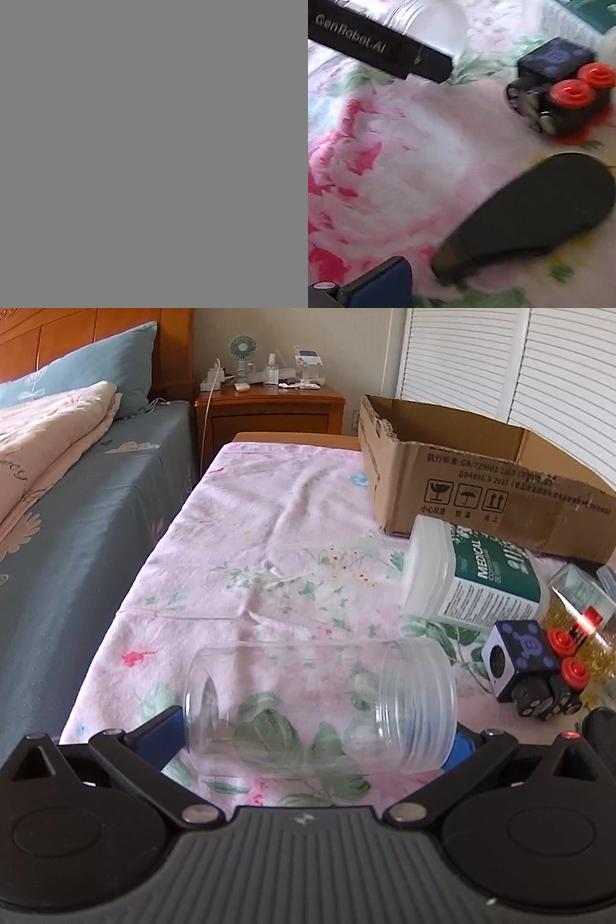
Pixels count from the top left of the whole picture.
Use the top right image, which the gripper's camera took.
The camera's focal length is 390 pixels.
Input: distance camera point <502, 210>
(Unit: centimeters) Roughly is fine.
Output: ~16 cm
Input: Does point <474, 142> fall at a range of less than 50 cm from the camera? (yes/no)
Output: Yes
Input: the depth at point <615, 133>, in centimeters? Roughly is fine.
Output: ~20 cm
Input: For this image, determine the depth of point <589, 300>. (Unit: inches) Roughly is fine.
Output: ~6 in
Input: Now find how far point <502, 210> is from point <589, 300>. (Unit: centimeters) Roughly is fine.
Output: ~5 cm
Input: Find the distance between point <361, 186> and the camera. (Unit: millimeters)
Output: ~195 mm
